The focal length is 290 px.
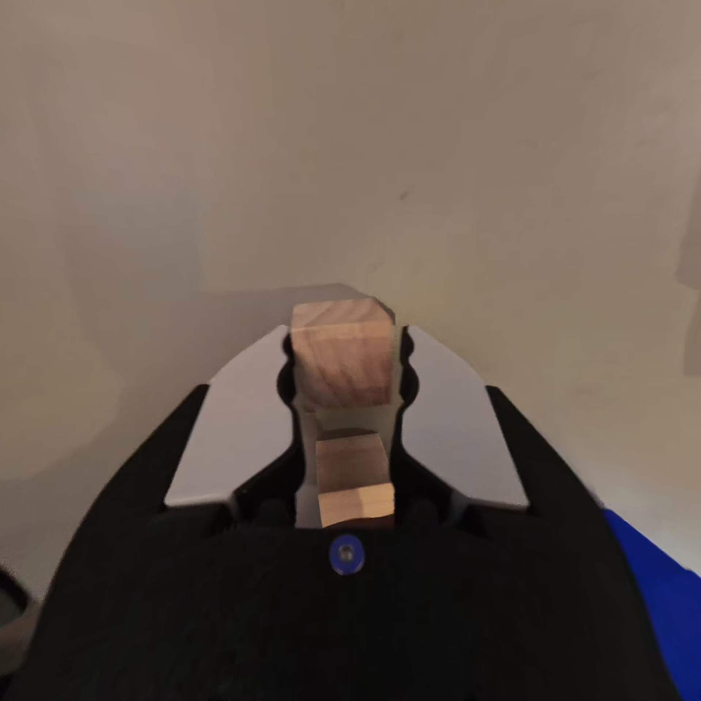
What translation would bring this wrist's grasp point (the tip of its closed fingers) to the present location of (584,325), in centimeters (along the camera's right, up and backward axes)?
(13.8, 0.5, -2.9)

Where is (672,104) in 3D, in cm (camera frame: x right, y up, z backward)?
(14.6, 11.1, -13.3)

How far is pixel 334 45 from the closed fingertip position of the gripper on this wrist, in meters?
0.110

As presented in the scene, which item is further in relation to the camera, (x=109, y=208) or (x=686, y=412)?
(x=686, y=412)

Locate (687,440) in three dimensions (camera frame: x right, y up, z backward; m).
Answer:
(0.256, -0.068, -0.223)

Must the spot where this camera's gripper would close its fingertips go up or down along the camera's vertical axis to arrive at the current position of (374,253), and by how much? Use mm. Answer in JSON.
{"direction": "up", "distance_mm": 37}

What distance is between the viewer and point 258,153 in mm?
119

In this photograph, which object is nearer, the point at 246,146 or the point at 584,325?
the point at 246,146

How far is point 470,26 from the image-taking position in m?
0.113

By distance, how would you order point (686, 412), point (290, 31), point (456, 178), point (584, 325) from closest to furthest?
1. point (290, 31)
2. point (456, 178)
3. point (584, 325)
4. point (686, 412)

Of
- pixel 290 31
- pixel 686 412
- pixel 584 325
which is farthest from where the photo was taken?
pixel 686 412

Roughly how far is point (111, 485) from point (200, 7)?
152 millimetres

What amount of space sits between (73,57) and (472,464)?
0.593 ft

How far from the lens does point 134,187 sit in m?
0.118

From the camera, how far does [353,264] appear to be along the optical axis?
142 millimetres

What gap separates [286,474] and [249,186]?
0.115 metres

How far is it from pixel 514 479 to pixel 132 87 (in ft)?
0.571

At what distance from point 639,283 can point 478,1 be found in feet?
0.519

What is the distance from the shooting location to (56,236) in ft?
0.395

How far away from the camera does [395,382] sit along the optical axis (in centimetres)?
17.0

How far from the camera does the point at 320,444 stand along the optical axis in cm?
17.5

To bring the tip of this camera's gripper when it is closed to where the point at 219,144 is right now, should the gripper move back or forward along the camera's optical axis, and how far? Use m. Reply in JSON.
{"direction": "back", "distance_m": 0.027}

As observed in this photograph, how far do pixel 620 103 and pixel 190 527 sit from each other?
220mm

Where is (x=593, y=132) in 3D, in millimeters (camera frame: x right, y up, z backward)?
(111, 99, -134)

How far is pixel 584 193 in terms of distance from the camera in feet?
0.470

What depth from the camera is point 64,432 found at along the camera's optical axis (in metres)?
0.154

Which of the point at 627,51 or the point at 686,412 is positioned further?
the point at 686,412
